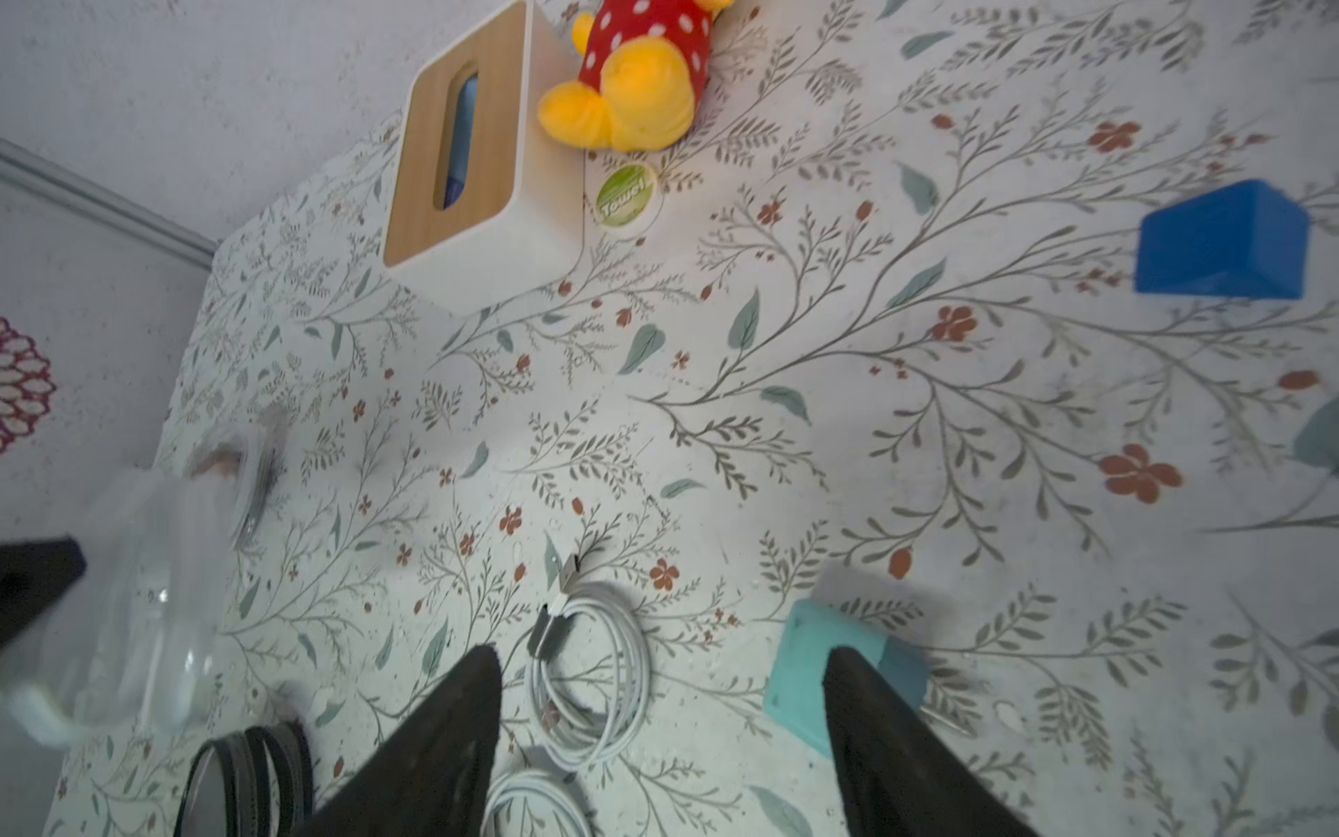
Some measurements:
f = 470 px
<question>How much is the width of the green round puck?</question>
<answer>About 4.2 cm</answer>
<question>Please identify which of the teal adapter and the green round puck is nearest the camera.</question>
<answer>The teal adapter</answer>
